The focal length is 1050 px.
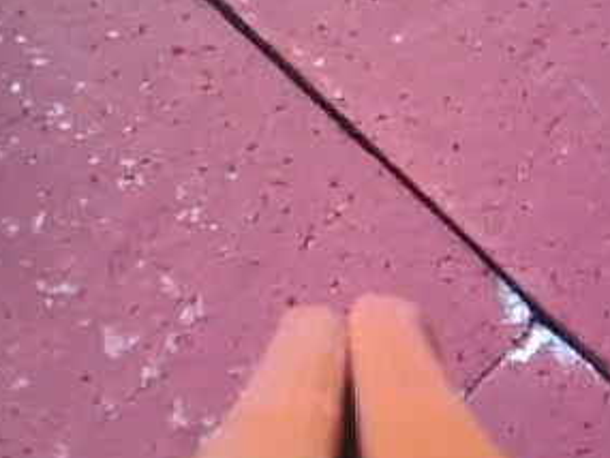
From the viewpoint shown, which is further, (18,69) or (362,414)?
(18,69)

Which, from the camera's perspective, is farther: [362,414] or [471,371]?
[471,371]

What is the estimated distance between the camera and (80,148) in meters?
0.217

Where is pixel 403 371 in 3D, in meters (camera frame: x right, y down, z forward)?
(0.009, 0.013, 0.099)

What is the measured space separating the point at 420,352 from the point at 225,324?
4.51 inches

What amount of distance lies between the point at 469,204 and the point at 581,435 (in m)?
0.049

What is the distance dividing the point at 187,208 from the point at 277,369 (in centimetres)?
11.8

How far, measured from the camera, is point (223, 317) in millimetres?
215

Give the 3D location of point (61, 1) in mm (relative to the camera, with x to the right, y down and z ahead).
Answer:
(-51, -47, 218)

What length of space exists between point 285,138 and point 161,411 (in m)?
0.059

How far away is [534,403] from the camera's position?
209 millimetres

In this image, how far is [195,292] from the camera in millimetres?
215

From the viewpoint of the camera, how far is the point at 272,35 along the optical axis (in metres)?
0.213

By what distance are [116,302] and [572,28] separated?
107 mm

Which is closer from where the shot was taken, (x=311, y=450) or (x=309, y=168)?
(x=311, y=450)

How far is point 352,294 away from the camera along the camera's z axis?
21.3 centimetres

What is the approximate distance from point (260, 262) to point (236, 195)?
1.4cm

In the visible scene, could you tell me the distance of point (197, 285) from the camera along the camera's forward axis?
0.215m

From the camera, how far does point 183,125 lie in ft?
0.707

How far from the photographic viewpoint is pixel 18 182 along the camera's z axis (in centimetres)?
21.8

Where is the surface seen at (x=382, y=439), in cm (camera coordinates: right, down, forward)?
(0.6, 1.7, 8.9)
